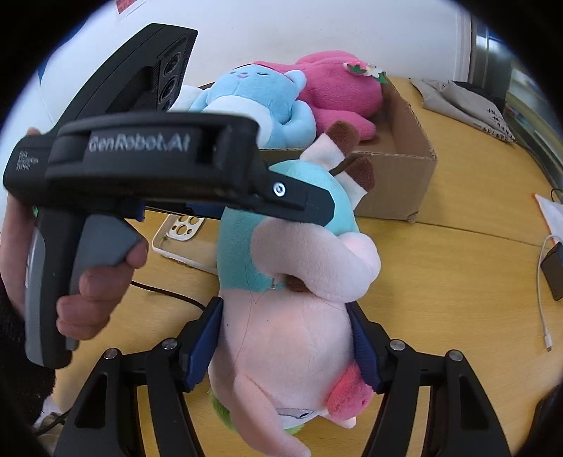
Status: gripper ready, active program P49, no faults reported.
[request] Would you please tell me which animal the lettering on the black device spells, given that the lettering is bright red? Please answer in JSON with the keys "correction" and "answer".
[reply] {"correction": "The lettering is pale grey or white, not bright red.", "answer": "It does not spell an animal; it reads GenRobotAI."}
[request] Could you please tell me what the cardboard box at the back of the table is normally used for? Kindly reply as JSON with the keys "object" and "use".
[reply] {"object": "cardboard box", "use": "storing or carrying items"}
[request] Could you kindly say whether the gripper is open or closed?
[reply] Partly open, gripping a plush toy
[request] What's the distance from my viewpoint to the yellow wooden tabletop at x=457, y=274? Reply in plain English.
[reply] The yellow wooden tabletop at x=457, y=274 has a depth from the camera of 6.2 inches.
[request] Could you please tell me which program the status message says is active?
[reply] P49
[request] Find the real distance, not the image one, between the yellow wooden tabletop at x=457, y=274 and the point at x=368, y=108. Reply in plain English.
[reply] The Euclidean distance from the yellow wooden tabletop at x=457, y=274 to the point at x=368, y=108 measures 10.3 inches.
